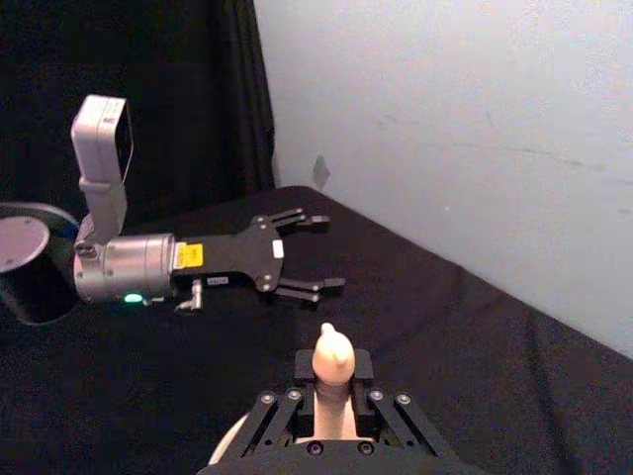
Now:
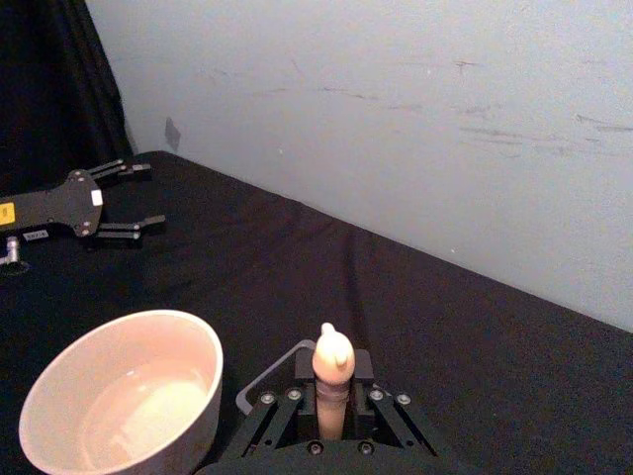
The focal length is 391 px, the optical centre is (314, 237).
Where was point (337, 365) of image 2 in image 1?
moved
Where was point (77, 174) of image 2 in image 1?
[260, 220]
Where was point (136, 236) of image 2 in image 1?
[316, 298]
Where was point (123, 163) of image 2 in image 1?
[302, 213]
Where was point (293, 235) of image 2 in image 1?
[458, 306]
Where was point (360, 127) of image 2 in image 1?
[567, 197]
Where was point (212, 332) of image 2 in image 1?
hidden
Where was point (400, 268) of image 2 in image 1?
[607, 378]
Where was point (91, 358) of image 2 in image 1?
hidden
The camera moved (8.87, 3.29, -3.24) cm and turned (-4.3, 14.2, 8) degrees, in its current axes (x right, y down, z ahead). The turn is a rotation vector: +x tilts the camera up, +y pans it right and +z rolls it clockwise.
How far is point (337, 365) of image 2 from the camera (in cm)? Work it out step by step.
In image 1: it moved, so can't triangulate
Depth by eye ≈ 13.9 cm
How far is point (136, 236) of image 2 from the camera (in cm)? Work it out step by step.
In image 1: (316, 298)
Lens distortion: small
Without the rotation = (316, 298) rotated by (4.3, -14.2, -8) degrees = (225, 275)
Shift in x = 225 - 136 = 89 px
Pixels from centre = 225 - 314 = -89 px
Depth = (focal length · move right - pixels from centre · move ahead) / shift = (391 · 8.87 - (-89) · (-3.24)) / 89 = (3468.17 - 288.36) / 89 = 3179.81 / 89 = 35.7 cm
